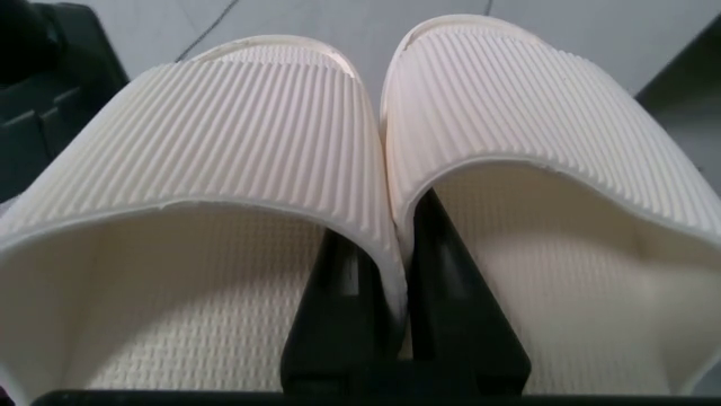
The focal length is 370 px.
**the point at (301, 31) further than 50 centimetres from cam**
yes

